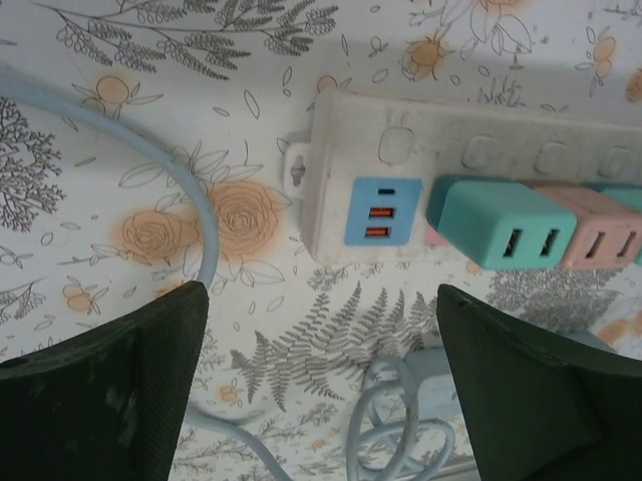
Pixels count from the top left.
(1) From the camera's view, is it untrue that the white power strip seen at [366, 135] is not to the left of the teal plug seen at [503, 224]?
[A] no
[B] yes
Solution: B
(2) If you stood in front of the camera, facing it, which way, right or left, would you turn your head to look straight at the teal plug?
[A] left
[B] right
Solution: A
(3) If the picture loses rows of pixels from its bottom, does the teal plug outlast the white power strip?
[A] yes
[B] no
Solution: B
